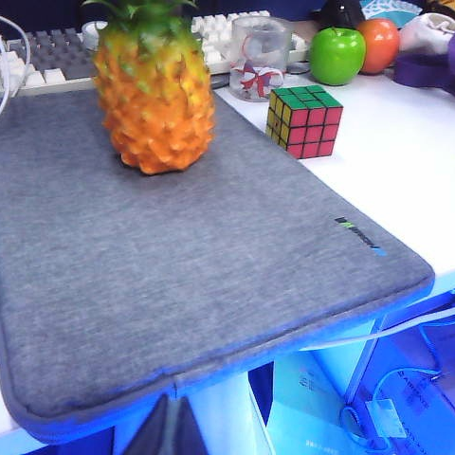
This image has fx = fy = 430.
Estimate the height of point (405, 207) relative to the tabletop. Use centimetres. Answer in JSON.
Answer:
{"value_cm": 0.0}
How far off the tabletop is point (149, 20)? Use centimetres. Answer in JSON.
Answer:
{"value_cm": 14.3}
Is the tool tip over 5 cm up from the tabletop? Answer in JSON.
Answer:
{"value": true}
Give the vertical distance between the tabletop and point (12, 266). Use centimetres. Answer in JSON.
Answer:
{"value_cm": 2.9}
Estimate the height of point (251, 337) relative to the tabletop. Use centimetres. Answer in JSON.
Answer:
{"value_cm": 3.1}
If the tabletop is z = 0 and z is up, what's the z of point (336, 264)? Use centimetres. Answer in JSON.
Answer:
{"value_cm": 3.2}
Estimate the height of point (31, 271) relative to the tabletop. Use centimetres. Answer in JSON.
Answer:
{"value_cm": 2.9}
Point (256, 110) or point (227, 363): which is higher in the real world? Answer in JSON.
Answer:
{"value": "point (227, 363)"}
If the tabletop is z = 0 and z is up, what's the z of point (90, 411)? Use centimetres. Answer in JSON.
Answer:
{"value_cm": 3.1}
